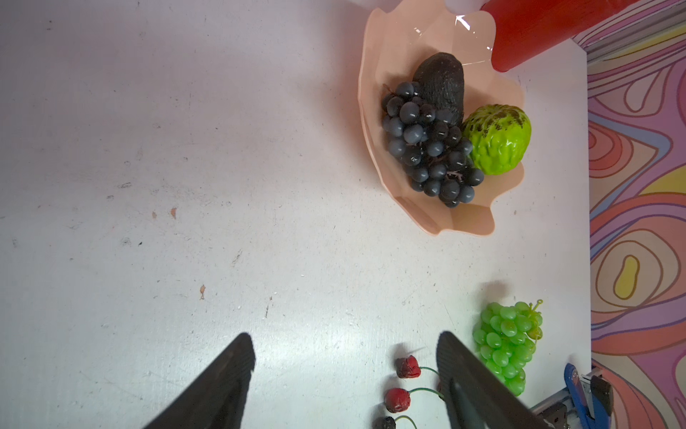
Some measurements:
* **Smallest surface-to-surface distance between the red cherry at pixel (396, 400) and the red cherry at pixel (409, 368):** 13 mm
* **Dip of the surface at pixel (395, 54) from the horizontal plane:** 39 degrees
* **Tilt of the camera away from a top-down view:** 27 degrees
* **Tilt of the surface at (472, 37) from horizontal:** 50 degrees
